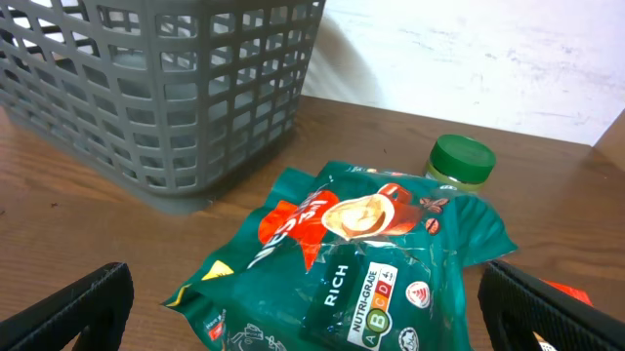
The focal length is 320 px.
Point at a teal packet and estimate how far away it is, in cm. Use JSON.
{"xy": [333, 277], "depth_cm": 18.3}
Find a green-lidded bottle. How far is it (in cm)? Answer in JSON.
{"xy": [463, 160], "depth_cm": 32.8}
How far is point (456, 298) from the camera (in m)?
0.179
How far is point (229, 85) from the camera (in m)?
0.260
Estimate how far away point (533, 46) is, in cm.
53.8
